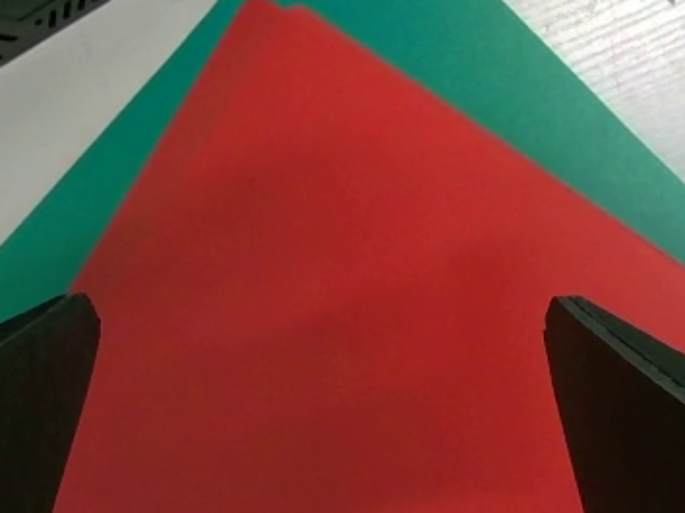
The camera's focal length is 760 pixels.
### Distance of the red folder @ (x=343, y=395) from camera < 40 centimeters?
Yes.

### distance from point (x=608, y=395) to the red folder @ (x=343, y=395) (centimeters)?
Looks like 15.7 centimeters.

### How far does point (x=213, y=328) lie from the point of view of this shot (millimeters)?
275 millimeters, roughly.

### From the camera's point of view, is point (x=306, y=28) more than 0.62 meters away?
No.

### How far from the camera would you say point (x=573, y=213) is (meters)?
Its depth is about 0.247 meters.

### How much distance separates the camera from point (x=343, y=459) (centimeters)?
It's 26.7 centimeters away.

